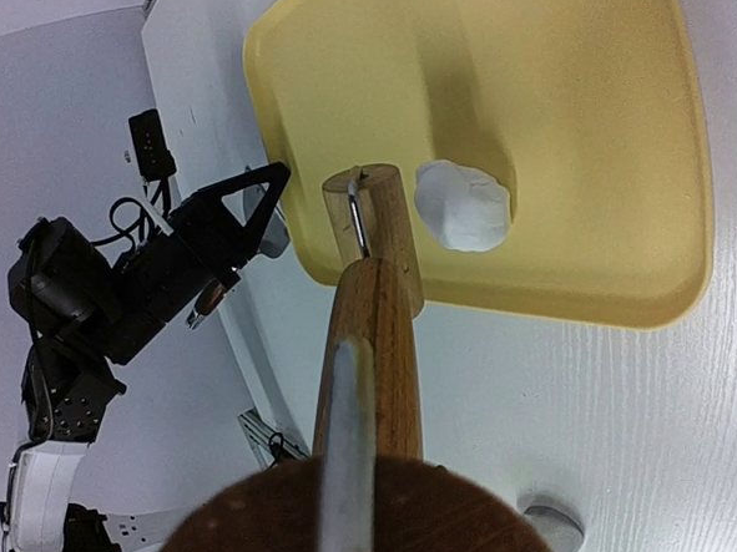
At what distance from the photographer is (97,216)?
0.560 metres

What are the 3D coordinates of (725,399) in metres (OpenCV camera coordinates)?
(0.165, 0.058, 0.146)

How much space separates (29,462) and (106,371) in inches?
4.60

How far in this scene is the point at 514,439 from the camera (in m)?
0.266

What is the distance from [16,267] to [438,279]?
29.9cm

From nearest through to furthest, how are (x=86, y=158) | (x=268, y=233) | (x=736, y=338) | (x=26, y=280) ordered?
(x=736, y=338), (x=26, y=280), (x=268, y=233), (x=86, y=158)

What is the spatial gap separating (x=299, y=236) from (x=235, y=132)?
0.137m

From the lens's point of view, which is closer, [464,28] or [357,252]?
[357,252]

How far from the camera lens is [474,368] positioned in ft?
0.889

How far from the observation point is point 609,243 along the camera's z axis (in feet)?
0.565

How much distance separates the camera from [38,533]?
27.0 centimetres

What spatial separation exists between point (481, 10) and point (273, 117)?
0.676 ft

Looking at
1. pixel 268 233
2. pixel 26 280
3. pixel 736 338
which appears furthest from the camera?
pixel 268 233

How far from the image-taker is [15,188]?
0.470 metres

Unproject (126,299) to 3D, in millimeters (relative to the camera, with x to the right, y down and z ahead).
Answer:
(-179, 18, 284)

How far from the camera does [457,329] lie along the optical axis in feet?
0.886

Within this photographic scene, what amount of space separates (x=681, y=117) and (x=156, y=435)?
78.3 cm

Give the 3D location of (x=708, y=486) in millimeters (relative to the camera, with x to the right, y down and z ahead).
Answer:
(182, 114, 161)

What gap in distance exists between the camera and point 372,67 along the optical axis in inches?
9.28

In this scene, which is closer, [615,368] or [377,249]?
[377,249]

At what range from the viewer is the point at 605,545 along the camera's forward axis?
0.756 feet

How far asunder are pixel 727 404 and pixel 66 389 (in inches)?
15.88

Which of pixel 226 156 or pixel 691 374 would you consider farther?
pixel 226 156
